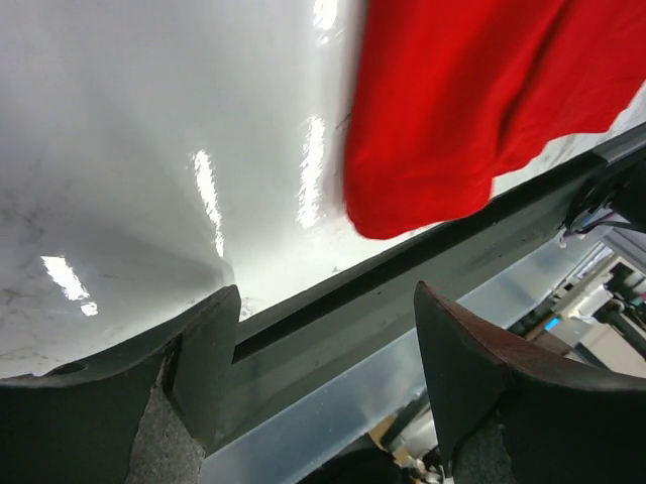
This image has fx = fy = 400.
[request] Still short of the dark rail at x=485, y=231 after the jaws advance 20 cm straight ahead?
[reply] nope
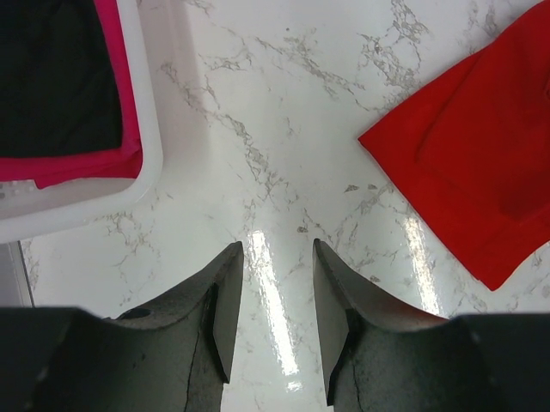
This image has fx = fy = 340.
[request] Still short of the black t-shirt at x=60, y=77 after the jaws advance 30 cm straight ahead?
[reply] nope
